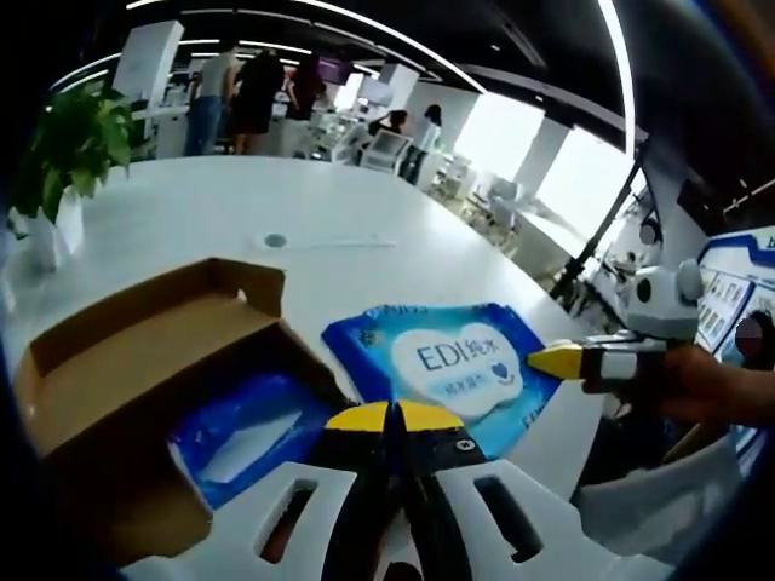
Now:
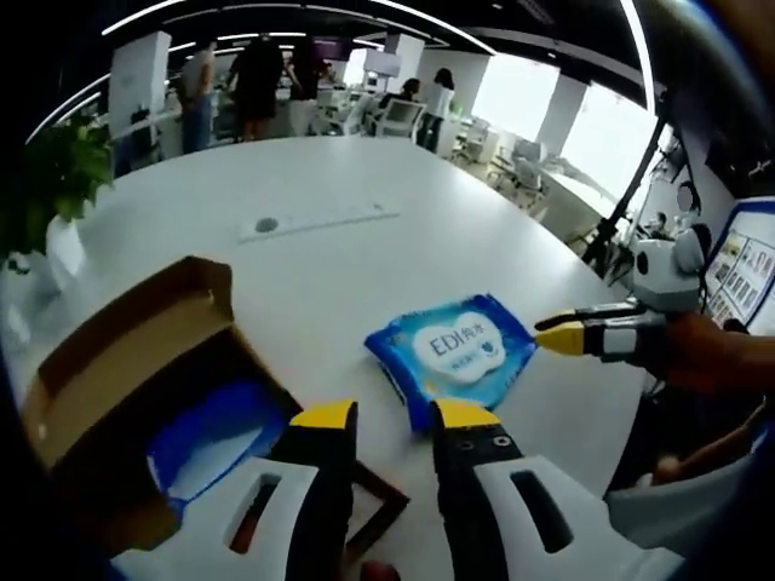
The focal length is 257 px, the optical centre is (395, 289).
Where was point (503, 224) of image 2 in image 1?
[480, 260]
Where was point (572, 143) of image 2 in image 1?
[548, 184]
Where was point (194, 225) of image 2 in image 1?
[203, 229]
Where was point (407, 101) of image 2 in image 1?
[395, 132]
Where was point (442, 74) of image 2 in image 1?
[433, 109]
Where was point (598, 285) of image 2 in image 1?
[567, 320]
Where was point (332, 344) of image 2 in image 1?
hidden
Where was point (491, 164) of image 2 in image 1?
[466, 200]
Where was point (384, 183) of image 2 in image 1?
[377, 214]
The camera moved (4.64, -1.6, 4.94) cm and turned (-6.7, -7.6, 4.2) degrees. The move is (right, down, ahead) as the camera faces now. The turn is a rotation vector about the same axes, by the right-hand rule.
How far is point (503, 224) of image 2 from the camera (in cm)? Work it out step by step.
In image 1: (480, 260)
Lens distortion: too large to triangulate
Estimated depth ≈ 57.2 cm
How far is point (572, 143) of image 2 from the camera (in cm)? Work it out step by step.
In image 1: (548, 184)
Lens distortion: too large to triangulate
Estimated depth ≈ 318.2 cm
